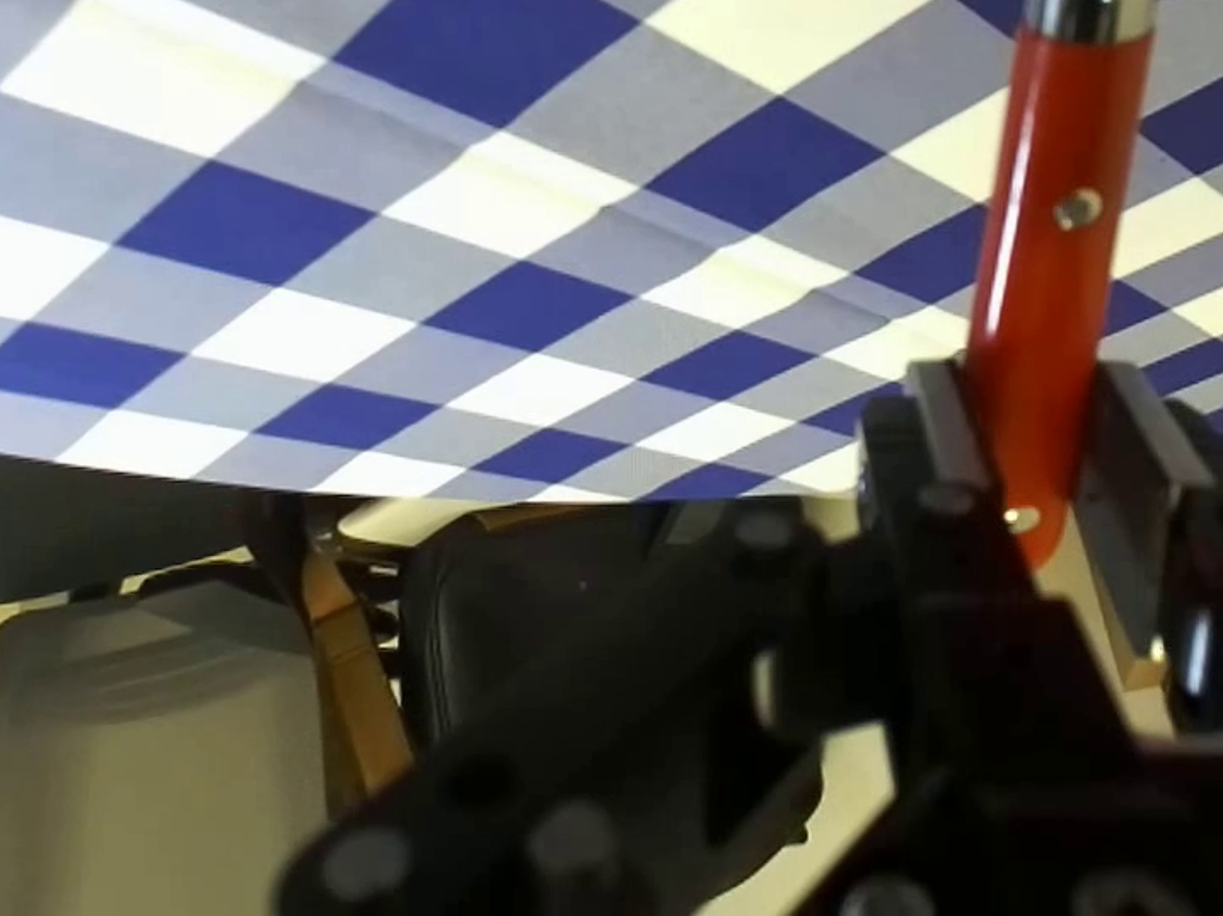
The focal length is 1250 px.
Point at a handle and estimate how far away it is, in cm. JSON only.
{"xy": [1073, 82], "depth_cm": 13.1}
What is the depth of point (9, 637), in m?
1.382
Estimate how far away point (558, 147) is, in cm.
28.2
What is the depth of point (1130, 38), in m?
0.129
